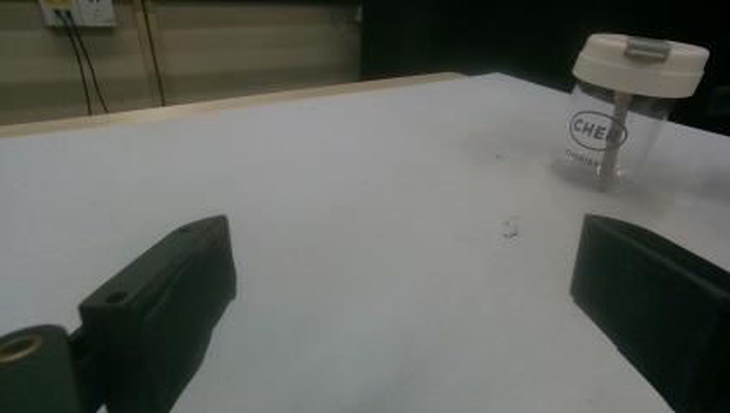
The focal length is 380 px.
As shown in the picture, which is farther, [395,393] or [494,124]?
[494,124]

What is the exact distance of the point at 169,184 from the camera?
27.3 centimetres

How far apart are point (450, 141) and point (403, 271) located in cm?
20.5

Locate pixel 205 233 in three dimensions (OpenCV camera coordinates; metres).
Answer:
(-0.034, 0.006, 0.080)

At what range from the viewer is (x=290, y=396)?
5.84 inches

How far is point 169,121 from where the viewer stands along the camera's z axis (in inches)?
14.24

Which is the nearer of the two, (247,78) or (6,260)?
(6,260)

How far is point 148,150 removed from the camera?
0.31 m

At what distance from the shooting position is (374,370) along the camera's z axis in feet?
0.53

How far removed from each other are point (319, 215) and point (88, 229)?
14.0 cm

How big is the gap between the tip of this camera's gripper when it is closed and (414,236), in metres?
0.13

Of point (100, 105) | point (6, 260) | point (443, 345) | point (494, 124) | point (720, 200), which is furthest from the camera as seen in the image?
point (100, 105)

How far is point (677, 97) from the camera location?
271 mm

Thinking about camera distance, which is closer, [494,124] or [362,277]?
[362,277]

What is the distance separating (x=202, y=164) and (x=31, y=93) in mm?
1315

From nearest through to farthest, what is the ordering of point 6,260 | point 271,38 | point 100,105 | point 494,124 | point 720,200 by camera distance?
point 6,260
point 720,200
point 494,124
point 100,105
point 271,38

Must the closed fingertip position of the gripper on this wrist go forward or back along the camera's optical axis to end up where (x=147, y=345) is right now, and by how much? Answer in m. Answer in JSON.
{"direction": "back", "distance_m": 0.055}

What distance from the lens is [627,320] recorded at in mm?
77

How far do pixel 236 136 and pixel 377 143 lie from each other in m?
0.13

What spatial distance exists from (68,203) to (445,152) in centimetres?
30.0

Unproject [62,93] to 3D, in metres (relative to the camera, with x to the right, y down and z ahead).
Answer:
(-1.002, -0.375, 1.228)

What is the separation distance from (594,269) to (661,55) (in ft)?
0.85

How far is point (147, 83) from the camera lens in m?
1.38

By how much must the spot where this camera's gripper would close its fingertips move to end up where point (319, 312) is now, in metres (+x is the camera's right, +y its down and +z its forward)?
(-0.032, 0.045, 0.071)

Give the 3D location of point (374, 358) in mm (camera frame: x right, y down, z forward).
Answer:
(4, 68, 166)

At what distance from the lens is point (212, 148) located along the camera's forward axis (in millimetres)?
327

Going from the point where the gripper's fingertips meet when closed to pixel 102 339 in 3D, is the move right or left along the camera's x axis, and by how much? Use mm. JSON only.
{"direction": "left", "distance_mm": 50}
